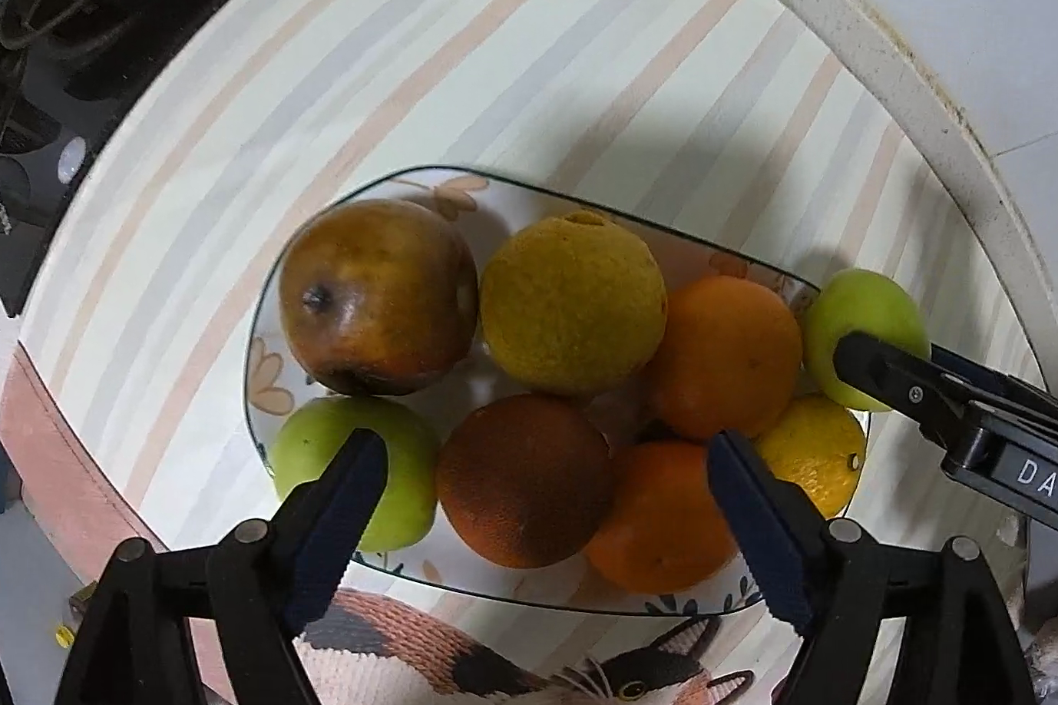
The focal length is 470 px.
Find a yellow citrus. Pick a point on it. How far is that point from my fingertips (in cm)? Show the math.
Where the fingertips would meet: pixel (544, 426), depth ≈ 13.1 cm
Yellow citrus: pixel (573, 305), depth ≈ 13.0 cm
Forward = object depth - fingertip depth = 13.0 - 13.1 = -0.1 cm
Right of the fingertips ≈ 0.8 cm
Down from the fingertips ≈ -3.5 cm
Straight-line distance = sqrt(forward^2 + right^2 + down^2) = sqrt((-0.1)^2 + 0.8^2 + (-3.5)^2) = 3.6 cm
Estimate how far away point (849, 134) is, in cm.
23.1
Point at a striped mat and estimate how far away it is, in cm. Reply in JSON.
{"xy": [465, 36], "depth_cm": 20.1}
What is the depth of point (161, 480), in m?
0.164
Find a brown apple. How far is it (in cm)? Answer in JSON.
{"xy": [377, 297], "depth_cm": 11.7}
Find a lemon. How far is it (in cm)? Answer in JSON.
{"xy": [814, 462], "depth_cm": 14.8}
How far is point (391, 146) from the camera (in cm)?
19.3
